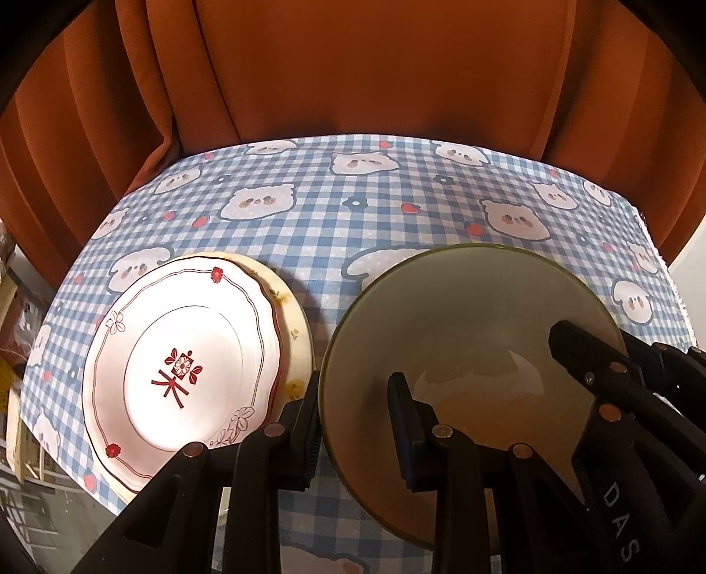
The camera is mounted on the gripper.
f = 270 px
I need the actual distance from the white plate at pixel column 175, row 366 to the cream plate at pixel column 296, row 326, not the on-screen one. -> About 9.8 centimeters.
depth of the white plate at pixel column 175, row 366 -> About 16.2 centimeters.
Say which is nearer to the lens: the cream plate at pixel column 296, row 326 or the green bowl at pixel column 463, row 318. -> The green bowl.
How far from the camera would you say the blue checked tablecloth at pixel column 353, row 199 is? -> About 30.3 centimeters.
For point column 268, row 191 and point column 360, row 472, whose distance to the camera is larger? -> Point column 268, row 191.
So how far away from us is point column 434, row 143 in this picture? -> About 39.2 centimeters.
Guess how far point column 464, row 375 is from the lens. -> About 12.6 centimeters.
